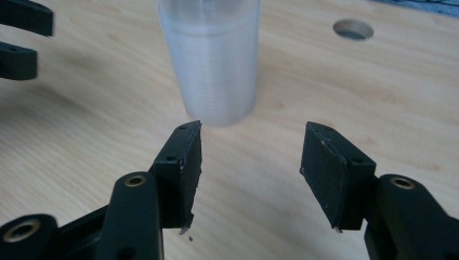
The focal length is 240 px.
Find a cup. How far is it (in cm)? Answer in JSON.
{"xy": [209, 27], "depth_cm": 14.4}
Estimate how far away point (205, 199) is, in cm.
18.1
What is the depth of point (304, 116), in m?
0.224
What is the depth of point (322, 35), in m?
0.300
